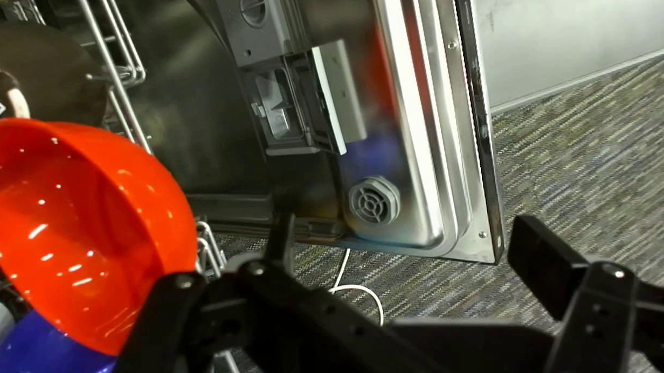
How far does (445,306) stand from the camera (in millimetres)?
1329

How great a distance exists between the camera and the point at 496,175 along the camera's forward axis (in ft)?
1.28

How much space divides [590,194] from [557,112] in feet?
1.20

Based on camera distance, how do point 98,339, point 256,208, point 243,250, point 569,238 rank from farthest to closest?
1. point 569,238
2. point 243,250
3. point 256,208
4. point 98,339

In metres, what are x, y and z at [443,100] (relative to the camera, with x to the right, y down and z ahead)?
(0.096, -0.074, 0.341)

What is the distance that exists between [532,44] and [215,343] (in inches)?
51.99

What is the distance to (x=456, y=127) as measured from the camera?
1.157 feet

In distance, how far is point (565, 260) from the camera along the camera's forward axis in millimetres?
125

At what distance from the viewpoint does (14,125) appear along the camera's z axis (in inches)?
7.21

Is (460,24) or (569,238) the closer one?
(460,24)

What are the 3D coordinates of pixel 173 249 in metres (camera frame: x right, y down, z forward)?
(-0.076, 0.030, 0.189)

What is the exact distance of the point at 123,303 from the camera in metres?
0.23

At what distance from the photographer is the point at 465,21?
332 millimetres

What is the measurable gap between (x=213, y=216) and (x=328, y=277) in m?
0.59

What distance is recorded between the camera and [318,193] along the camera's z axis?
0.46 metres

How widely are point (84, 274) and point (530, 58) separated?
4.215 ft

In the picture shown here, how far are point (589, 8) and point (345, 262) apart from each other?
3.504ft

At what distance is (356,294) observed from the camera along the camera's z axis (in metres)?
1.20

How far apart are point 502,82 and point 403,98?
98.3cm

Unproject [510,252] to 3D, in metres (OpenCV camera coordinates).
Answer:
(0.072, 0.027, 0.161)

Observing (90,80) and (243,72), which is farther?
(243,72)

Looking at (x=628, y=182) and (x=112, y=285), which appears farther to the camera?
(x=628, y=182)

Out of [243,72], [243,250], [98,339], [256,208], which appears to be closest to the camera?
[98,339]
